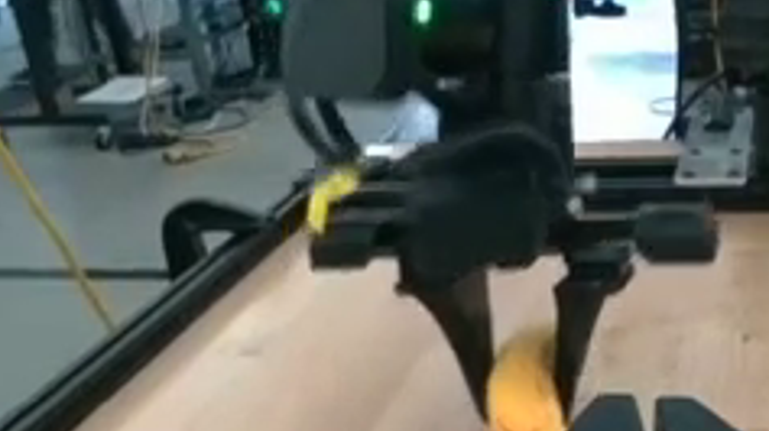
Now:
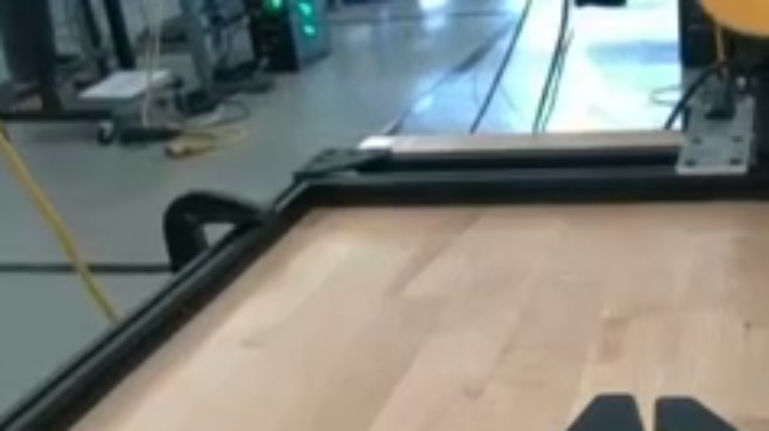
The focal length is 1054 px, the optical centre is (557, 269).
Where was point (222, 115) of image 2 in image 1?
[220, 121]
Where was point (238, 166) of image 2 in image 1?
[236, 173]
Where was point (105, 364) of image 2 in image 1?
[102, 372]
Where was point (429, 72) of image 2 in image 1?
hidden
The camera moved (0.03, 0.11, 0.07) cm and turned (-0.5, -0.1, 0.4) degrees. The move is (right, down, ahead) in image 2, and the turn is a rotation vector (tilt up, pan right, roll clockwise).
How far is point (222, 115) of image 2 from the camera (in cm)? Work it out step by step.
In image 1: (220, 121)
Lens distortion: small
Corrected for the turn = (220, 121) rotated by (0.5, 0.1, -0.4) degrees = (221, 114)
Disparity in x = 221 − 222 = -1 px, too small to triangulate
Depth by eye ≈ 442.1 cm
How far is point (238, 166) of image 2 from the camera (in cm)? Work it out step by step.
In image 1: (236, 173)
Lens distortion: small
Corrected for the turn = (236, 173) rotated by (0.5, 0.1, -0.4) degrees = (237, 166)
Disparity in x = 237 − 238 = -1 px, too small to triangulate
Depth by eye ≈ 372.7 cm
